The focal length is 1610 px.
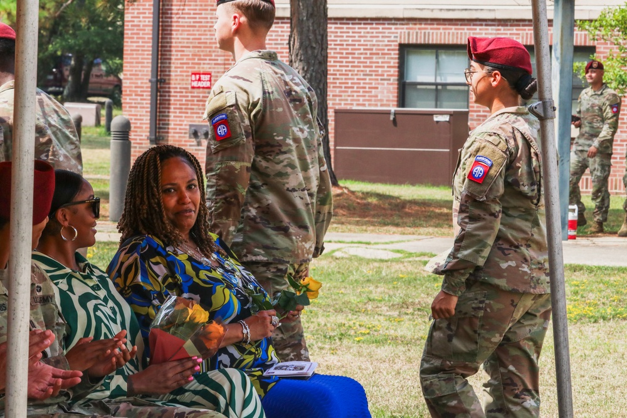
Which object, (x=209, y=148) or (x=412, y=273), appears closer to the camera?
(x=209, y=148)

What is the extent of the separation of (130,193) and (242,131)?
0.75 m

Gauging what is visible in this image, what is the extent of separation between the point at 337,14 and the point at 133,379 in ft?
91.8

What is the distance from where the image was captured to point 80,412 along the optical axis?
206 inches

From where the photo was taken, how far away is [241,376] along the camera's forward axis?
5.80 metres

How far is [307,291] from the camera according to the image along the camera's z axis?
681 centimetres

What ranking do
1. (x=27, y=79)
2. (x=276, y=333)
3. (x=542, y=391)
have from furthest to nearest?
1. (x=542, y=391)
2. (x=276, y=333)
3. (x=27, y=79)

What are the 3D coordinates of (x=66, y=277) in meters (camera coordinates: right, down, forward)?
(-0.86, 0.24, 5.60)

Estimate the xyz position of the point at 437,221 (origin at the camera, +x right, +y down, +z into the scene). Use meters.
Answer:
(1.82, 0.18, 23.52)

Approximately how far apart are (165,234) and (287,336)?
1504 mm

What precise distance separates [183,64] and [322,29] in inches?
363

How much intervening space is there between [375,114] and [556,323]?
87.4ft

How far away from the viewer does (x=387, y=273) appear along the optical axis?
16326 millimetres

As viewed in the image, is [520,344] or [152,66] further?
[152,66]

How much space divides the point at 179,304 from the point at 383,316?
7842mm

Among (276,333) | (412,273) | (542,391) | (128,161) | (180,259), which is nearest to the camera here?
(180,259)

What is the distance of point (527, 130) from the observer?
22.5ft

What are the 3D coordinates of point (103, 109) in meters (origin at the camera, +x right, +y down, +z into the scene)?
(-8.48, -3.99, 64.72)

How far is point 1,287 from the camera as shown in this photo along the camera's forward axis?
185 inches

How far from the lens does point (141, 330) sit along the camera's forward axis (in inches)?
237

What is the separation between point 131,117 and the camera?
33505mm

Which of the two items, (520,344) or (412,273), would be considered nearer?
(520,344)

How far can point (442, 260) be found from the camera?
22.6 ft
